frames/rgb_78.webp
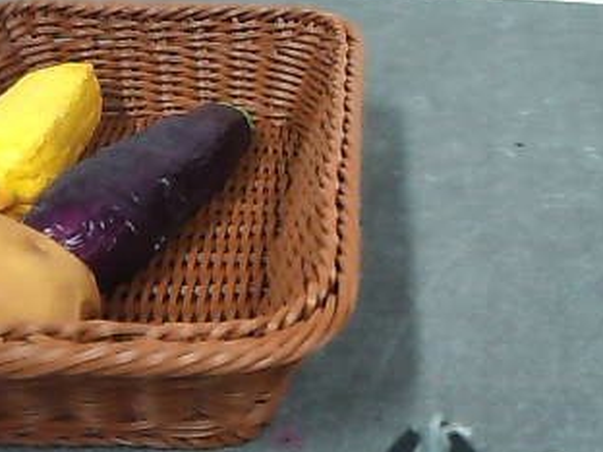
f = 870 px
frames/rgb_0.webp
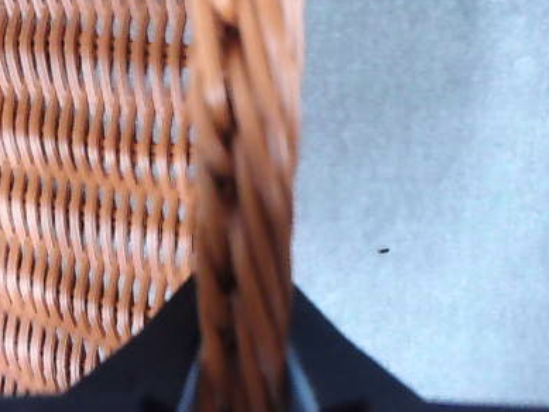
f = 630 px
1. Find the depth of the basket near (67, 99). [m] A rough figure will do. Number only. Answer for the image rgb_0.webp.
0.19
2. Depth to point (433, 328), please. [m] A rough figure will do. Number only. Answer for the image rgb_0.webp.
0.31
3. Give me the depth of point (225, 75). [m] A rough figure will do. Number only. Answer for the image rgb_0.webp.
0.09
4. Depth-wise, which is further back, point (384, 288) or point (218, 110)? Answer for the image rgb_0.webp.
point (384, 288)
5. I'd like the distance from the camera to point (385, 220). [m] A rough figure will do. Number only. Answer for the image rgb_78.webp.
0.41
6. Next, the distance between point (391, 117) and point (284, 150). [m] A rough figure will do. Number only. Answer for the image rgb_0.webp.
0.21
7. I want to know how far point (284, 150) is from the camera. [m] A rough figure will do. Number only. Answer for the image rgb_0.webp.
0.09
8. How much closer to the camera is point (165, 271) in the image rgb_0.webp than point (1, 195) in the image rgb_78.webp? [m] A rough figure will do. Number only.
0.17
